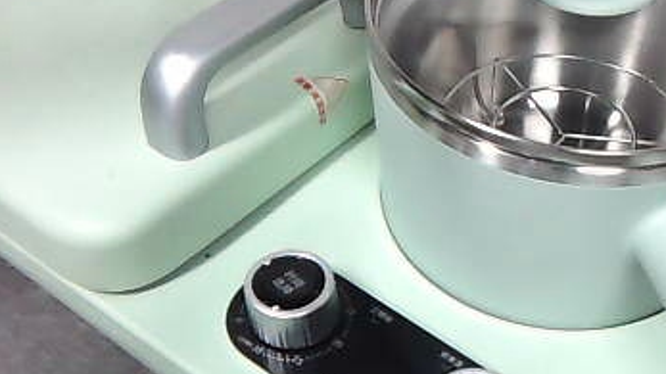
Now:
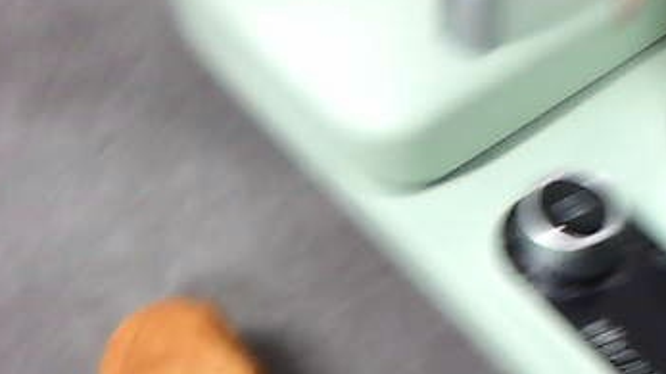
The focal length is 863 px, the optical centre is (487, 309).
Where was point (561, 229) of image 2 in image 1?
[283, 302]
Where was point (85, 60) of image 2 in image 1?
out of view
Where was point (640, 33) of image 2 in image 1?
[341, 126]
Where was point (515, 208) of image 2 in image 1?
[241, 290]
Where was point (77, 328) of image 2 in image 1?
out of view
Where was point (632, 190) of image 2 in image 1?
[343, 261]
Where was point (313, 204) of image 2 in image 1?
[52, 320]
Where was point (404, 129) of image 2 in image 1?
[119, 236]
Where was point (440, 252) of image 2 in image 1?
[172, 343]
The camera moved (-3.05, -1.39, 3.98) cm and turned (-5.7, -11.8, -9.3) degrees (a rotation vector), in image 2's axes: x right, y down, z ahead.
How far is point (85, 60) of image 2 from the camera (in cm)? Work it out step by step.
Match in image 1: out of view, so can't triangulate
Depth ≈ 43.5 cm
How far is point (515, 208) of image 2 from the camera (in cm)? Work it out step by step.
Match in image 1: (241, 290)
Lens distortion: small
Without the rotation = (241, 290) rotated by (5.7, 11.8, 9.3) degrees = (436, 181)
Disparity in x = 436 - 515 = -79 px
Pixels from centre = 436 - 487 = -51 px
Depth = (focal length * move right - pixels from centre * move ahead) / disparity = (863 * (-3.05) - (-51) * 3.98) / (-79) = (-2632.15 - (-202.98)) / (-79) = -2429.17 / (-79) = 30.7 cm
